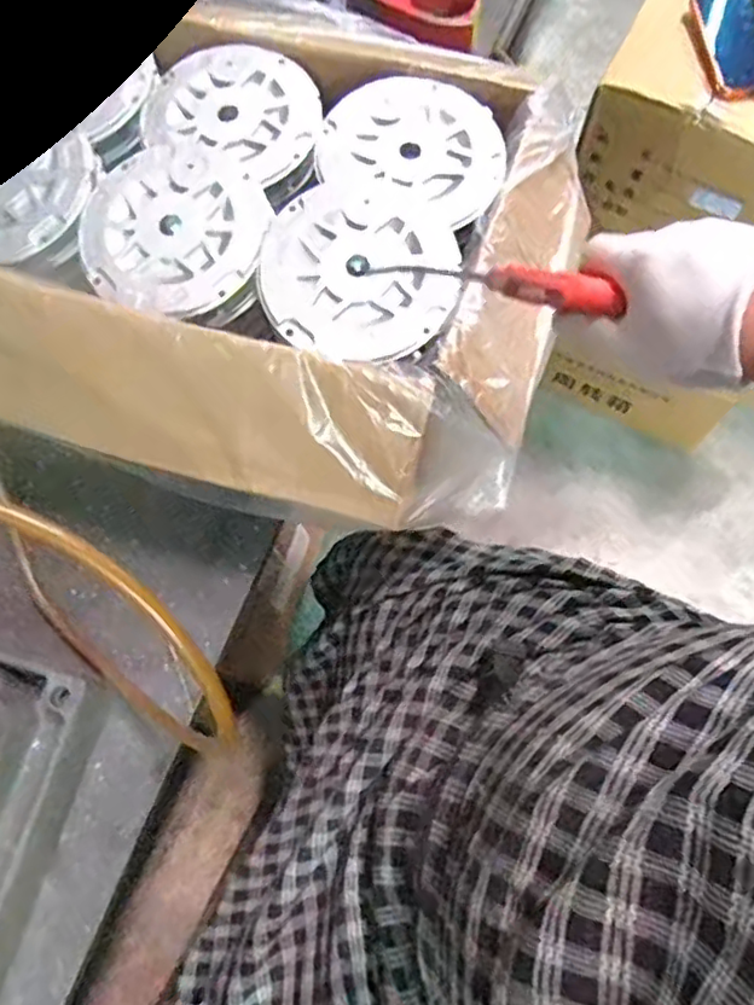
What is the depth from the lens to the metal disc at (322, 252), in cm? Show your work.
Edge pixels: (256, 285), (462, 285)
Real size across the view ≈ 14.2 cm
Size in pixels = 462 − 256 = 206 px
Focal length ≈ 700 px
Distance from the camera = focal length × real size / size in pixels = 700 × 14.2 / 206 = 48.3 cm
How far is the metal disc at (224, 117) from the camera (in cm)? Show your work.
Edge pixels: (160, 80), (317, 138)
Real size across the view ≈ 13.0 cm
Size in pixels = √((317 − 160)² + (138 − 80)²) = 167 px
Distance from the camera = focal length × real size / size in pixels = 700 × 13.0 / 167 = 54.5 cm
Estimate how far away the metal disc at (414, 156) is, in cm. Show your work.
Edge pixels: (327, 114), (504, 179)
Real size across the view ≈ 13.9 cm
Size in pixels = √((504 − 327)² + (179 − 114)²) = 189 px
Distance from the camera = focal length × real size / size in pixels = 700 × 13.9 / 189 = 51.5 cm
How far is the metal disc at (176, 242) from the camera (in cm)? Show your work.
Edge pixels: (78, 228), (268, 228)
Real size across the view ≈ 13.7 cm
Size in pixels = 268 − 78 = 190 px
Distance from the camera = focal length × real size / size in pixels = 700 × 13.7 / 190 = 50.5 cm
